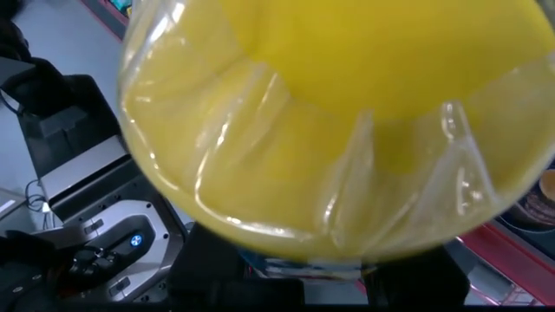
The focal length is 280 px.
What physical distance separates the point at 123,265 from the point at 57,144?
0.258 meters

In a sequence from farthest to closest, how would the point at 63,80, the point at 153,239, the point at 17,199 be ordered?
the point at 17,199 → the point at 63,80 → the point at 153,239

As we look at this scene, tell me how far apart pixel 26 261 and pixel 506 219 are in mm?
502

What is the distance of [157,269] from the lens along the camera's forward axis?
0.404 m

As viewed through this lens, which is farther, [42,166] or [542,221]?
[42,166]

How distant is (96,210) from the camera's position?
1.520 ft

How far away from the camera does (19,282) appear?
331 mm

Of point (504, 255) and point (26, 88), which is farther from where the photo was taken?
point (26, 88)

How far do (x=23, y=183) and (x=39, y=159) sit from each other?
4.468ft

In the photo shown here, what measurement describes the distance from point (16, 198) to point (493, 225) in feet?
6.424

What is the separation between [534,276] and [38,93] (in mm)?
719

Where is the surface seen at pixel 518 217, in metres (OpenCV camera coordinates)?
(0.198, 0.051, 0.233)

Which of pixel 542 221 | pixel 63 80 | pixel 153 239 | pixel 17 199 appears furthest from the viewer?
pixel 17 199

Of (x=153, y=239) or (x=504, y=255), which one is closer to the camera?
(x=504, y=255)

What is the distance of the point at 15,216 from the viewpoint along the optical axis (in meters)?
1.441

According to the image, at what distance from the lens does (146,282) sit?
1.298 ft

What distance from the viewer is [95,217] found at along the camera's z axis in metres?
0.449

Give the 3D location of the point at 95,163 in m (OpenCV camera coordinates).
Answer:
(-0.303, 0.012, 0.480)

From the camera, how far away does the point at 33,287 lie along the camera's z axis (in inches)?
13.33

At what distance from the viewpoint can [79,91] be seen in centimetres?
55.7

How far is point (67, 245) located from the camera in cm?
40.7

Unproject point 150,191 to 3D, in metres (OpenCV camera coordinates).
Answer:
(-0.205, 0.059, 0.468)

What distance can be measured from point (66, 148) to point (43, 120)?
0.281 ft
